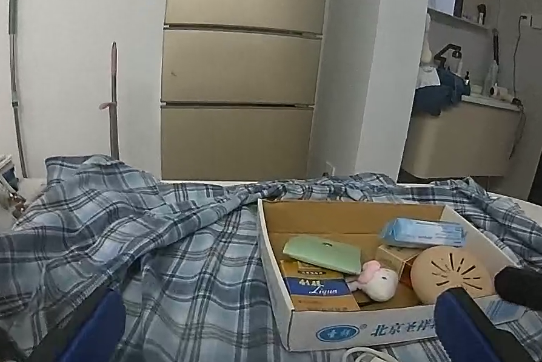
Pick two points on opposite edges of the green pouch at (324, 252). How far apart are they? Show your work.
Actual size ≈ 7.1 cm
Opposite edges: (285, 244), (360, 261)
Apparent size = √((360 − 285)² + (261 − 244)²) = 77 px
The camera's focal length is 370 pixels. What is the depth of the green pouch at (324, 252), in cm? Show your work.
Depth = focal length × actual size ÷ apparent size = 370 × 7.1 ÷ 77 = 34.1 cm
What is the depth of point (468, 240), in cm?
39.0
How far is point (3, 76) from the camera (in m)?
1.282
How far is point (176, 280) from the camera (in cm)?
32.0
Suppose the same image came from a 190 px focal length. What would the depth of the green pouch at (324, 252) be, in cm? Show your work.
Depth = focal length × actual size ÷ apparent size = 190 × 7.1 ÷ 77 = 17.5 cm
